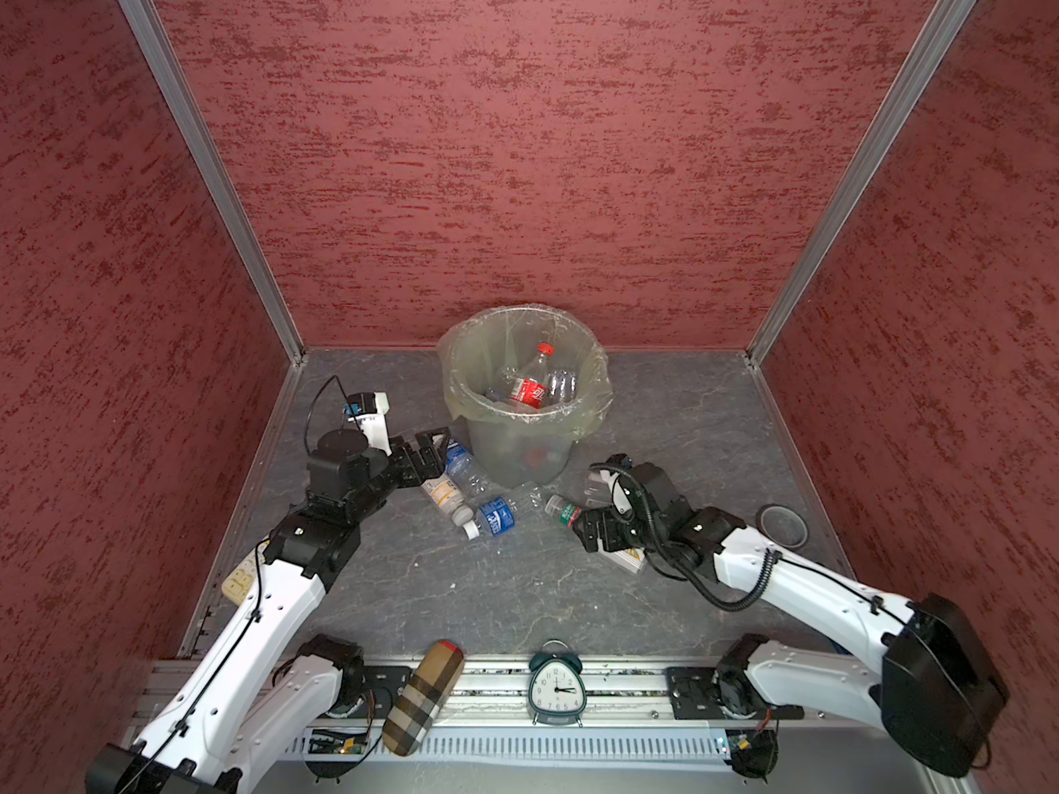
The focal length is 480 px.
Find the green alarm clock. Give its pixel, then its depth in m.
(557, 689), 0.728 m
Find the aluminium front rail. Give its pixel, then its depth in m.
(480, 691), 0.770 m
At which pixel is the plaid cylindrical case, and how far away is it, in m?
(415, 708), 0.711 m
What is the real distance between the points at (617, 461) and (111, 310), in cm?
78.6
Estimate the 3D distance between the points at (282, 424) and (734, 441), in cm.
103.4
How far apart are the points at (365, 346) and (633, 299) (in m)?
0.695
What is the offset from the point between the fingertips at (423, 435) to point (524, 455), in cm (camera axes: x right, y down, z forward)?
16.6, 5.5, 18.0
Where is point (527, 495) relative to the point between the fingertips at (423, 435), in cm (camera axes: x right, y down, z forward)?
17.1, 12.7, 15.6
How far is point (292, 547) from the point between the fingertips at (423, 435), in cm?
27.8
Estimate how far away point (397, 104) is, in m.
0.815
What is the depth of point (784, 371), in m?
1.165
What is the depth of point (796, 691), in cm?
58.2
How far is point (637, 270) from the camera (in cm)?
107.9
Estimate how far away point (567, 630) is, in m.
0.824
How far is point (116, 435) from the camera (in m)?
0.703
